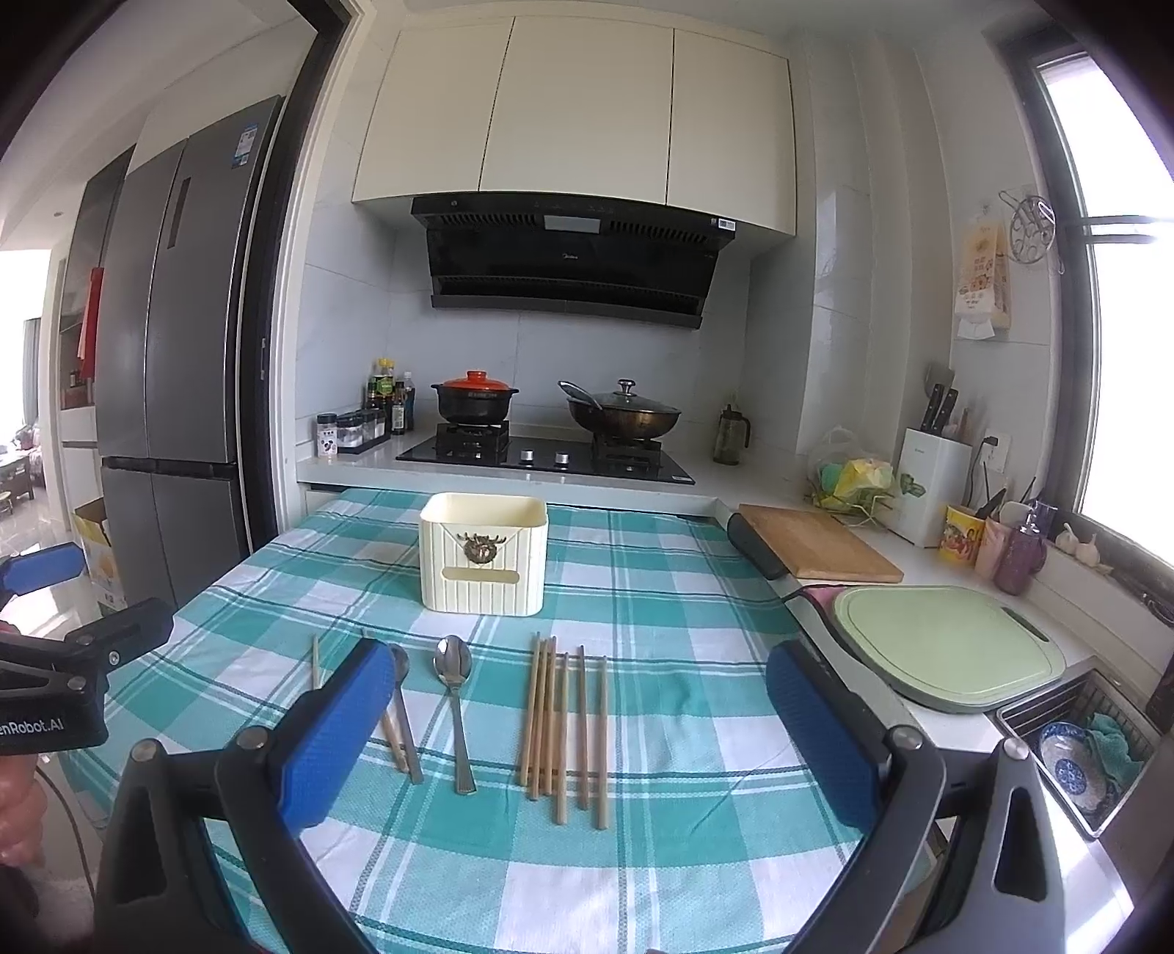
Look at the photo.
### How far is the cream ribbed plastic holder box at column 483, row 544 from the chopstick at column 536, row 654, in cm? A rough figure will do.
Around 14 cm

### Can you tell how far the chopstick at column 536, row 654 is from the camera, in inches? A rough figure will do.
Around 19 in

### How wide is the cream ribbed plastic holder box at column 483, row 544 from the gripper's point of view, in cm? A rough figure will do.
Around 16 cm

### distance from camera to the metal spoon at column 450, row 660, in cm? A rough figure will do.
Around 44 cm

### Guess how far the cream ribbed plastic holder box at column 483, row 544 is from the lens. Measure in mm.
Around 529 mm

